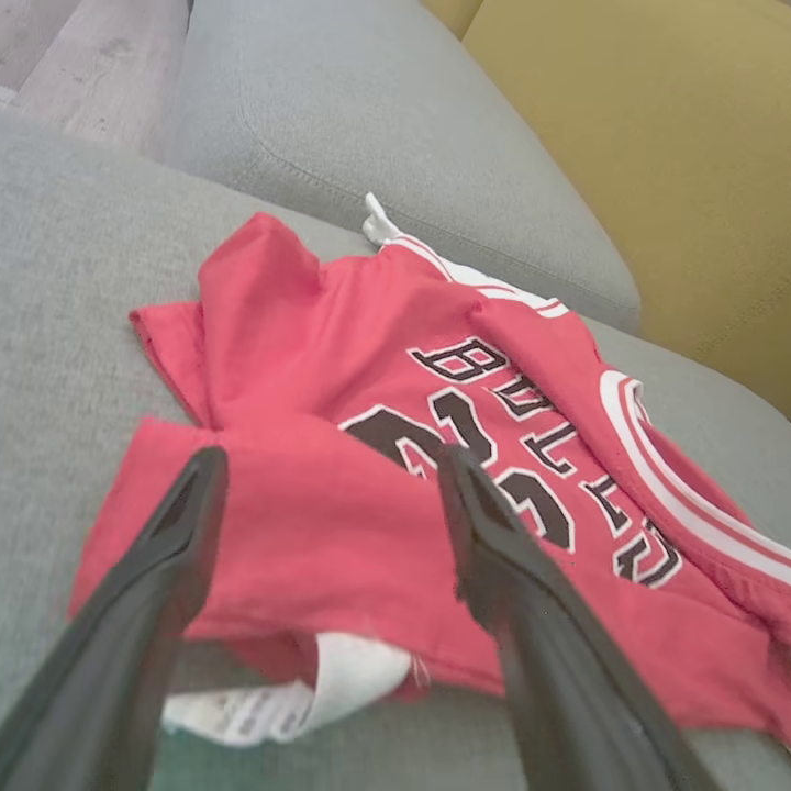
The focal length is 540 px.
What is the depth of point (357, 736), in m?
0.142
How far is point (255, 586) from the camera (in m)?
0.128
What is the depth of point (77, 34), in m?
1.125
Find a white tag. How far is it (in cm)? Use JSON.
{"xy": [248, 715], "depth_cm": 12.4}
